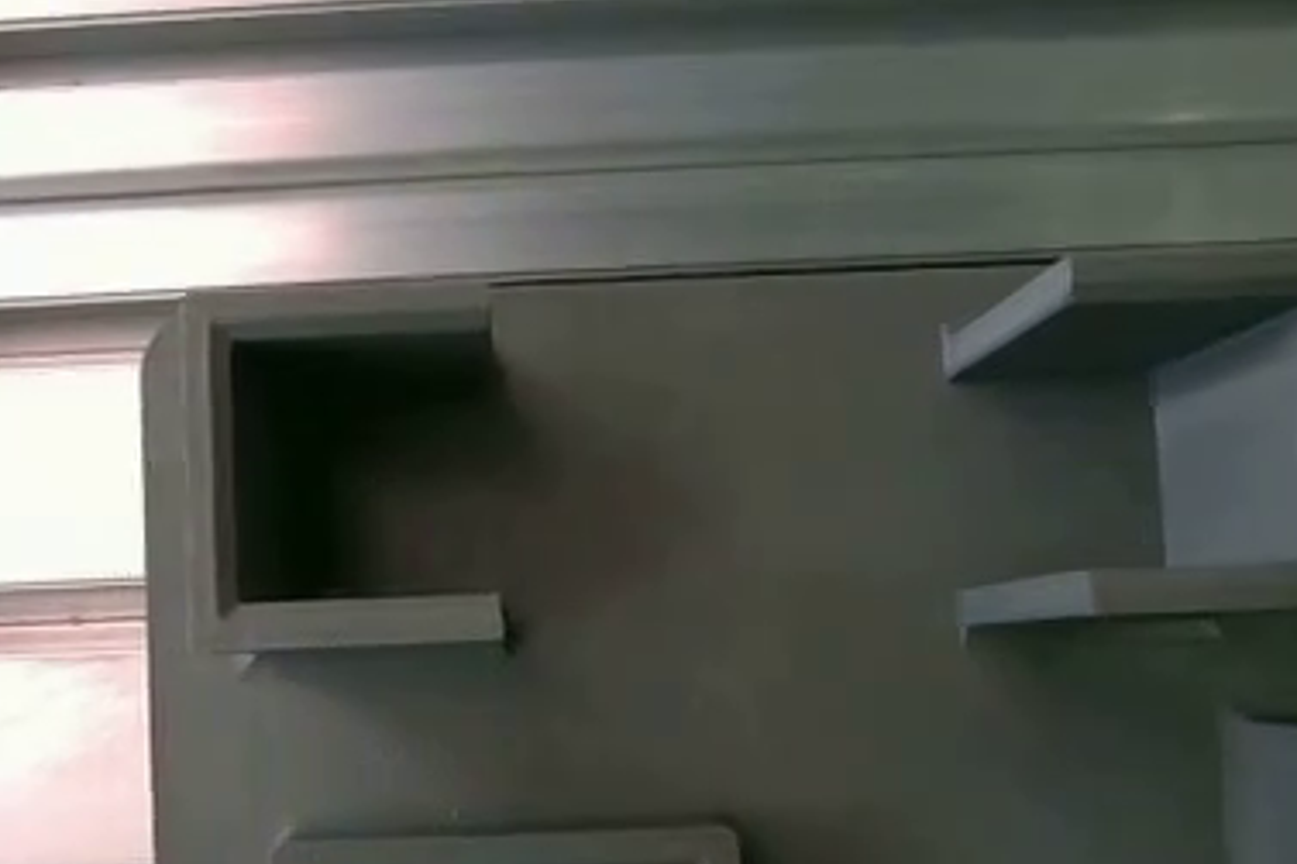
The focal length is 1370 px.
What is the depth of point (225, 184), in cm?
19.4
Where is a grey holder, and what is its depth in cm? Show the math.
Location: (1260, 363)
Edge pixels: (1161, 277), (1182, 614)
Size in pixels = √((1182 − 1161)² + (614 − 277)²) = 338 px
Real size ≈ 3.6 cm
Depth = focal length × real size ÷ size in pixels = 1370 × 3.6 ÷ 338 = 14.6 cm
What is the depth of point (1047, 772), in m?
0.179
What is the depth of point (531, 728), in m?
0.181
